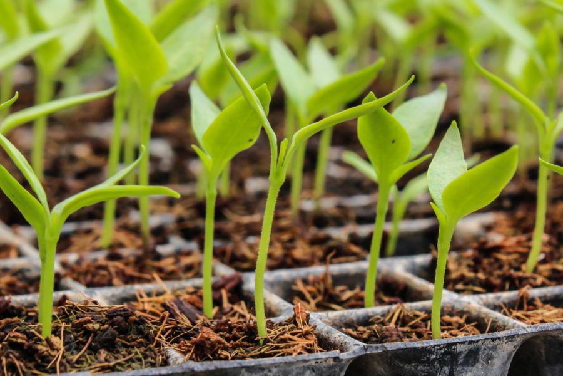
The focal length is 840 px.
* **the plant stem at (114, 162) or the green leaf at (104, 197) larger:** The plant stem
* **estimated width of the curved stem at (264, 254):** 0.2cm
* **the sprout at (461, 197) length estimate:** 5.5cm
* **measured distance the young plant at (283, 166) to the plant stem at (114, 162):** 11.4cm
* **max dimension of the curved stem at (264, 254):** 4.2cm
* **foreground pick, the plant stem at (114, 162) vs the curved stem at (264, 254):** The curved stem
